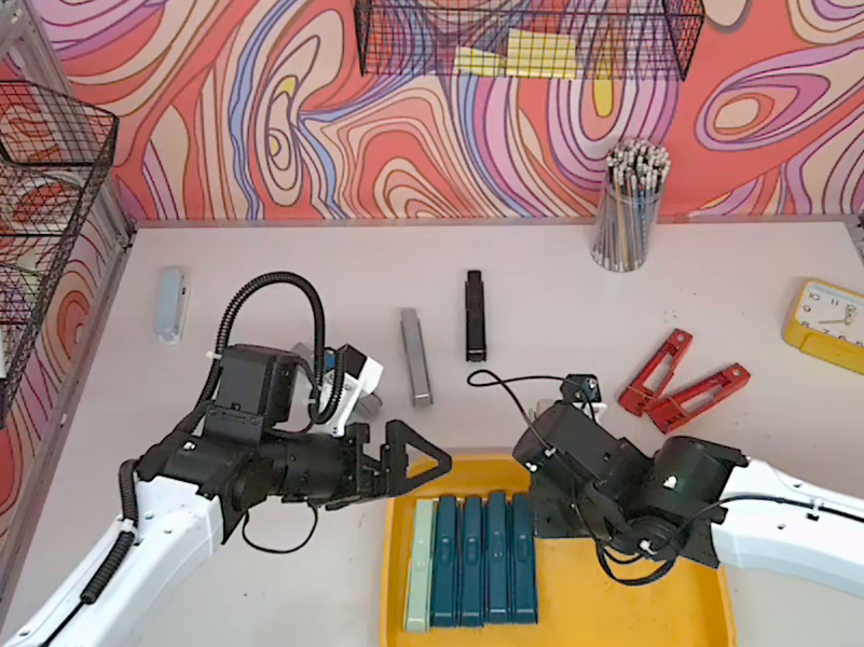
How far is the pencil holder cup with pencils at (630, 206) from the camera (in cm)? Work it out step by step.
Endpoints: (615, 275), (644, 137)
Real size ≈ 20.8 cm
Size in the image = √((644 - 615)² + (275 - 137)²) = 141 px
Focal length ≈ 790 px
Distance = focal length · real size / size in the image = 790 · 20.8 / 141 = 116.5 cm
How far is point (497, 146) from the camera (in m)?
1.174
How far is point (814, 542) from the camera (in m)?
0.498
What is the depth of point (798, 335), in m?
1.071
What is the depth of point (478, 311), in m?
1.089
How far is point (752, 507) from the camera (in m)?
0.526
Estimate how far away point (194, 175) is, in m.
1.198
